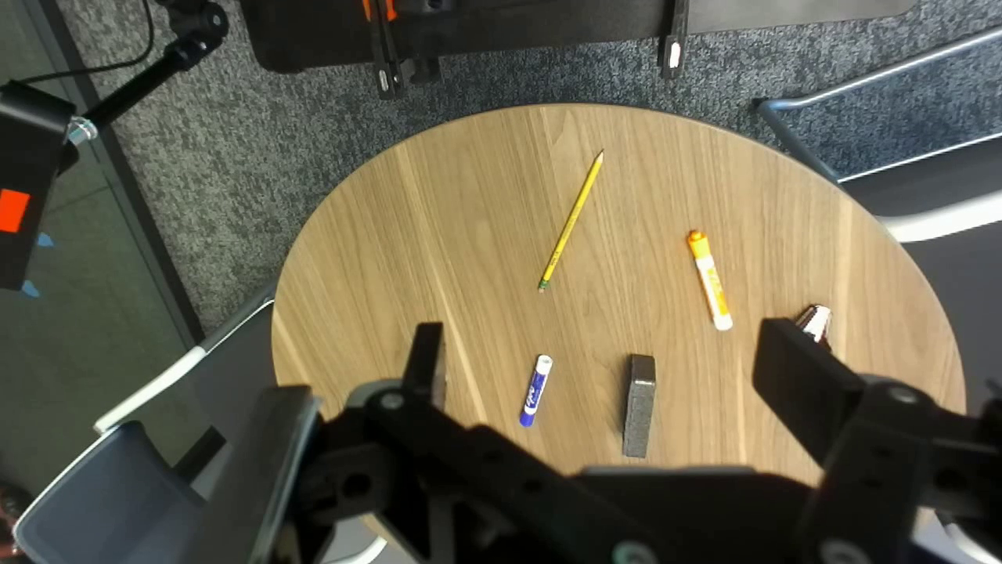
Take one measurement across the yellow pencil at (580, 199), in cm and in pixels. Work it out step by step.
Physical size ≈ 18.8 cm
Opposite edges: (539, 292), (603, 149)
Size in pixels = √((603 − 539)² + (292 − 149)²) = 157 px
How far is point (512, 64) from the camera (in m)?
1.26
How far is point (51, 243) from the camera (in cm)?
147.7
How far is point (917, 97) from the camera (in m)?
1.14
